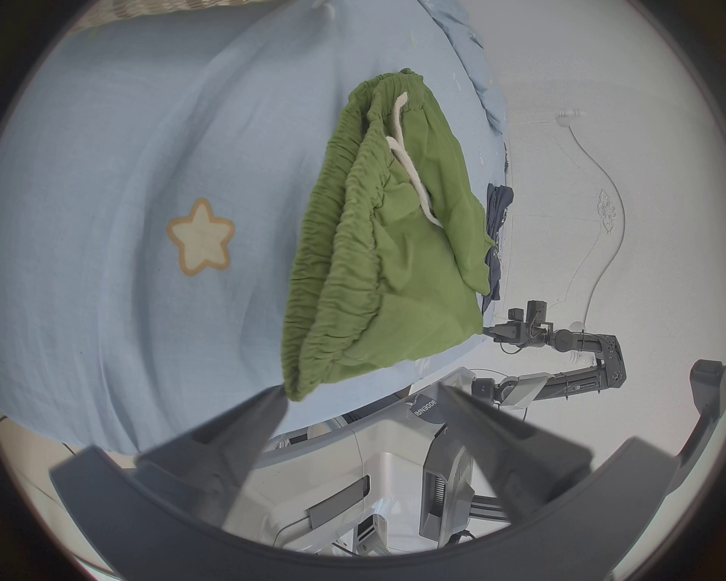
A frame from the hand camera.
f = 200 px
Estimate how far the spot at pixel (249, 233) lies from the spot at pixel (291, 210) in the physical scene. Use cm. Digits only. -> 3.0
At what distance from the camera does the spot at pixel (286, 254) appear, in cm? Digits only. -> 11.7
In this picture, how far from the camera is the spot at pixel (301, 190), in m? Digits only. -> 0.116
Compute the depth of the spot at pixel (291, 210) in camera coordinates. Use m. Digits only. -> 0.114
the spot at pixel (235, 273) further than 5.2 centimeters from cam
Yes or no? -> yes
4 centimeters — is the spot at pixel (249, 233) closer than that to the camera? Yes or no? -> no
